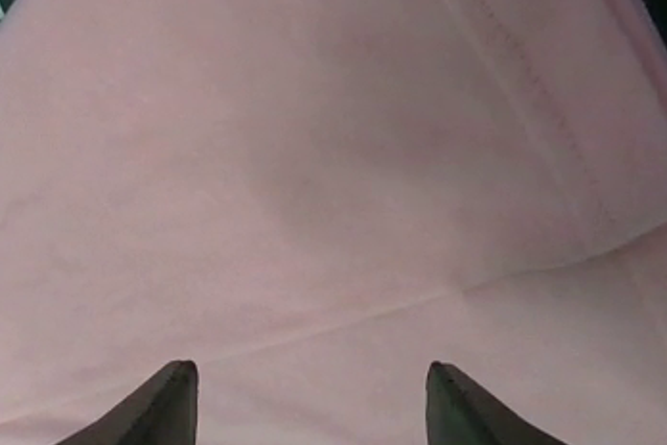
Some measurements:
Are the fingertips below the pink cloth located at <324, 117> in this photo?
Yes.
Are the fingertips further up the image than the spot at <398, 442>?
Yes.
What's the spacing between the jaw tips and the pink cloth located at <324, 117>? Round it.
6 cm.
